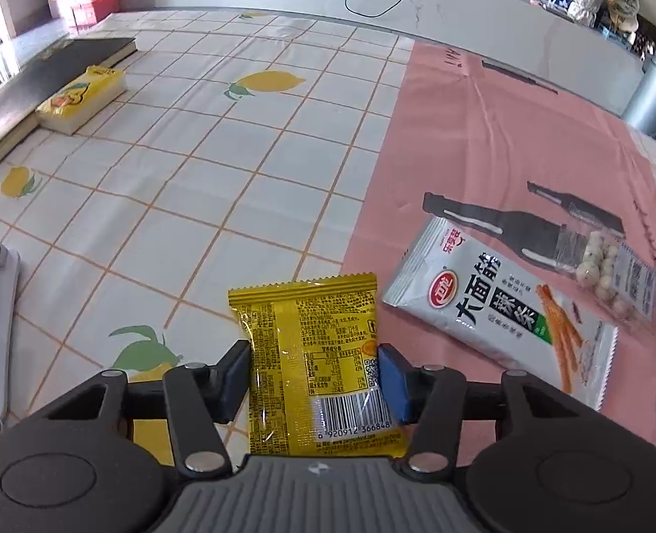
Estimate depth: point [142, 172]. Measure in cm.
21.9cm.
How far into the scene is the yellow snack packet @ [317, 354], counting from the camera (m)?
0.144m.
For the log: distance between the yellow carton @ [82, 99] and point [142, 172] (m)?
0.106m.
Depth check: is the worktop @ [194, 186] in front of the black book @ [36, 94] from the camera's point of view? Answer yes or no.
Yes.
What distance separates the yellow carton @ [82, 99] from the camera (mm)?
235mm.
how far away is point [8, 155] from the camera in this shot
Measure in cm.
22.4cm.
